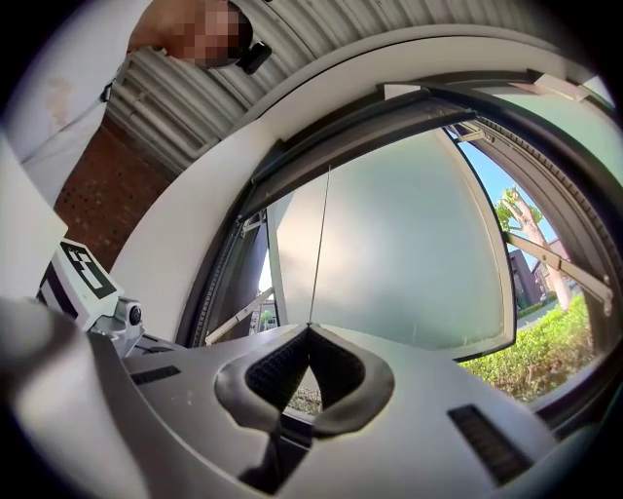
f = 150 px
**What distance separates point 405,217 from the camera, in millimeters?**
Roughly 403 mm.

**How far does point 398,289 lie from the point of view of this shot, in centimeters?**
Roughly 38.8 cm.

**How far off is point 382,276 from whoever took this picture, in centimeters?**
Roughly 42.0 cm.

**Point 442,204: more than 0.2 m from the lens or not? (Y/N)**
Y.

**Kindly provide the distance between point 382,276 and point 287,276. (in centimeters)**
Roughly 37.3 cm.

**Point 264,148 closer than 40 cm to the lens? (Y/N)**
N.

